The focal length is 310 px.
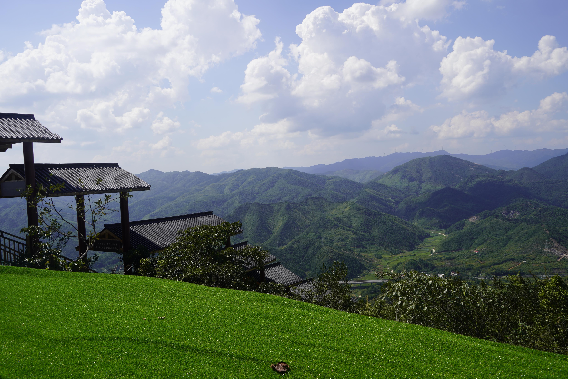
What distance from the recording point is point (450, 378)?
5215 millimetres

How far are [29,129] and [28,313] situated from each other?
11.1m

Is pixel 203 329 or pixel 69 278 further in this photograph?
pixel 69 278

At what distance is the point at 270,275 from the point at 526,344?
19.5m

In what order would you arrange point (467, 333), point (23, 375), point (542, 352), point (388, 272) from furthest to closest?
point (388, 272)
point (467, 333)
point (542, 352)
point (23, 375)

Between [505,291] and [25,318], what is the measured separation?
53.3 ft

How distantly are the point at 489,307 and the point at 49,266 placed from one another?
1627 cm

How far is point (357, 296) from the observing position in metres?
14.4

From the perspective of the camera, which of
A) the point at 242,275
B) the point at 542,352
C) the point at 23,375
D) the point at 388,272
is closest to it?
the point at 23,375

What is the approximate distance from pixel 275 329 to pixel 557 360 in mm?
5428

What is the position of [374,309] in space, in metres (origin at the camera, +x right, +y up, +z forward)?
(4.70, -6.24, 16.33)

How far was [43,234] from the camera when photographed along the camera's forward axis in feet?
43.9

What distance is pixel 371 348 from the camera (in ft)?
20.1

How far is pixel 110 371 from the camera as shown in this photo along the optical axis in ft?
16.5

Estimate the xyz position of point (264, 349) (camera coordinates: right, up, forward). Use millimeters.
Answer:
(-364, -3015, 5926)

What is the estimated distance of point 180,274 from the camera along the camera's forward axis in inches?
507

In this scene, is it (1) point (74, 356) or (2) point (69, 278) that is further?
(2) point (69, 278)

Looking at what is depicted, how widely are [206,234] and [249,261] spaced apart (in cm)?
296

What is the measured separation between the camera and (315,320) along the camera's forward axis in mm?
7559

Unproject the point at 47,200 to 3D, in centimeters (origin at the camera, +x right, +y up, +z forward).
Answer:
(-1096, -52, 1452)

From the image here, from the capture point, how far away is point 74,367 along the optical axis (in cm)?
508

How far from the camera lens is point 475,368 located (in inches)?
220
